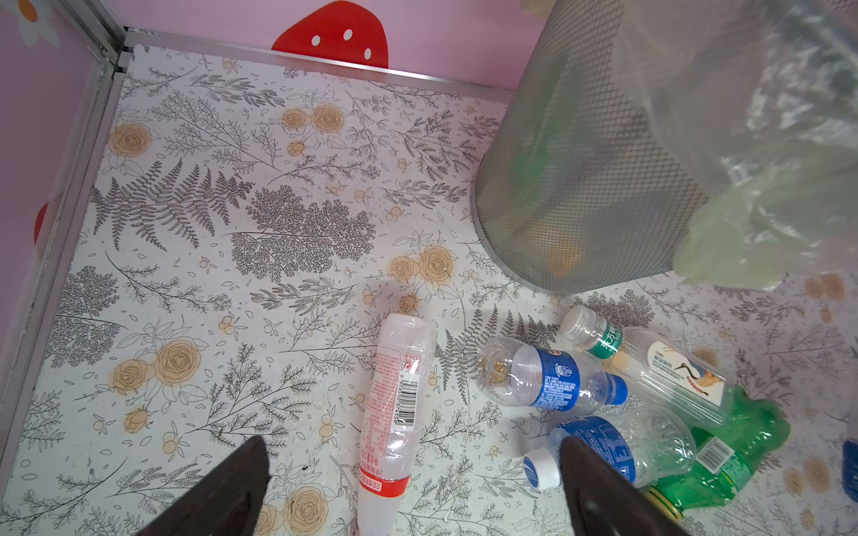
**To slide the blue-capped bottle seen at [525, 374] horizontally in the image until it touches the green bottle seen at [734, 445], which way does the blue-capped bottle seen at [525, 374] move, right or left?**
right

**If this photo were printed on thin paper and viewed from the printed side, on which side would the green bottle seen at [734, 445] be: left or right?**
right

